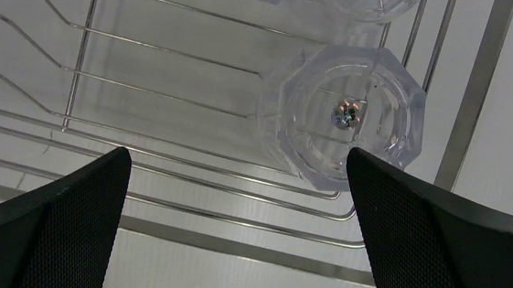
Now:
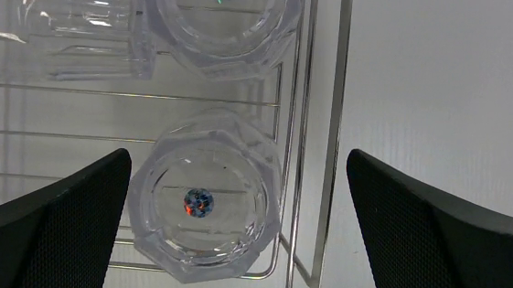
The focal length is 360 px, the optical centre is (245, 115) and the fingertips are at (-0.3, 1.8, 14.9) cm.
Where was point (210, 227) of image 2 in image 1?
[351, 138]
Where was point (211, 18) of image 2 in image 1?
out of view
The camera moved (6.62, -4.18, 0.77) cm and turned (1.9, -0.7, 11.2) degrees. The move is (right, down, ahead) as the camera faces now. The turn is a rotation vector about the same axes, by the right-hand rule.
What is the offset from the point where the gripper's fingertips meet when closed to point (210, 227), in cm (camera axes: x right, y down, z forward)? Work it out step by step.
Same point in image 1: (351, 138)
Lens distortion: small
Corrected for the turn = (351, 138) rotated by (-1.9, 0.7, -11.2) degrees = (360, 128)
Shift in x = 360 - 210 = 150 px
Pixels from centre = 360 - 245 = 115 px
Depth = (focal length * move right - pixels from centre * move ahead) / shift = (360 * 6.62 - 115 * 0.77) / 150 = (2383.2 - 88.55) / 150 = 2294.65 / 150 = 15.3 cm
Right of the camera = (x - centre x) * depth / focal length = (210 - 245) * 15.3 / 360 = -1.5 cm
Down from the camera = (y - centre y) * depth / focal length = (227 - 115) * 15.3 / 360 = 4.8 cm
From the fingertips = (right, down, depth) - fingertips = (-1.5, 4.8, 15.3) - (-0.3, 1.8, 14.9) = (-1.2, 3.0, 0.4) cm
Is that point where the fingertips would close? no
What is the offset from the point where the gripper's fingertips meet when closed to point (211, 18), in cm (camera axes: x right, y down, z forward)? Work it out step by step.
Same point in image 1: out of view, so can't triangulate
Estimated depth ≈ 14.7 cm
Right of the camera = (x - centre x) * depth / focal length = (211 - 245) * 14.7 / 360 = -1.4 cm
Down from the camera = (y - centre y) * depth / focal length = (18 - 115) * 14.7 / 360 = -4.0 cm
From the fingertips = (right, down, depth) - fingertips = (-1.4, -4.0, 14.7) - (-0.3, 1.8, 14.9) = (-1.1, -5.8, -0.2) cm
Is that point where the fingertips would close? no
